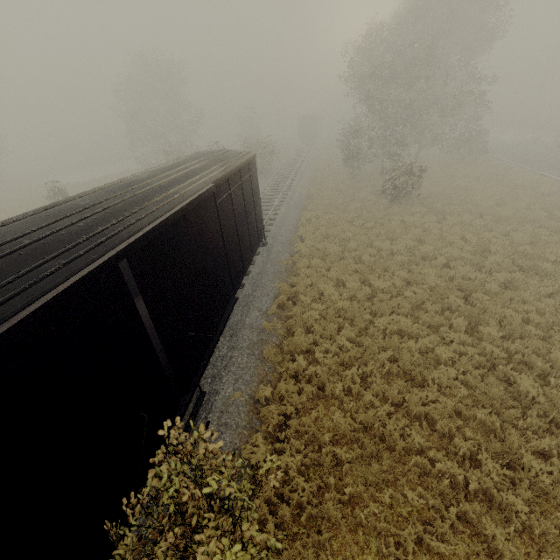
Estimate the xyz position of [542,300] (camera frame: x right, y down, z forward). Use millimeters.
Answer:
(9537, 746, 10156)

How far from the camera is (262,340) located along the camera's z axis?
9.20 m

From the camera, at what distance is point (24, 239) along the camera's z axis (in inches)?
152

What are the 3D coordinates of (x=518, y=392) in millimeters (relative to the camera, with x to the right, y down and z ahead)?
(6304, 2973, 7402)

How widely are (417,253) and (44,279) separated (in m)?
14.1

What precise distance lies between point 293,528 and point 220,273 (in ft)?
19.1

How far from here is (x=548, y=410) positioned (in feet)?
21.9

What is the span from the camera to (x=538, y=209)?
56.4ft

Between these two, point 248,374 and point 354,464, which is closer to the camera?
point 354,464

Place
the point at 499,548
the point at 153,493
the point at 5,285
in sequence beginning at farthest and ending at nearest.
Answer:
the point at 499,548, the point at 153,493, the point at 5,285

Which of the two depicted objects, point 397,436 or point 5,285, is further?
point 397,436

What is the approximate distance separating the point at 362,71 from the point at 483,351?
85.1 feet

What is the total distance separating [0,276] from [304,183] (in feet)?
88.1

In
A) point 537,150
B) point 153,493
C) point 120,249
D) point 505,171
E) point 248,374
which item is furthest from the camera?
point 537,150

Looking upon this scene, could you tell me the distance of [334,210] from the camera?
20.8 meters

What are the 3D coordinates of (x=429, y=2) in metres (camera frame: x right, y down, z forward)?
(11.88, -22.12, 22.30)

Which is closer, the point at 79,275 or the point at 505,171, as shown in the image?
the point at 79,275

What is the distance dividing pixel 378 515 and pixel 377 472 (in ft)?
2.35

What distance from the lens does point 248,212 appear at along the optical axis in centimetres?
1073

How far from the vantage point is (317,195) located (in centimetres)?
2398

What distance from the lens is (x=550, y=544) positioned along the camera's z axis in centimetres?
493
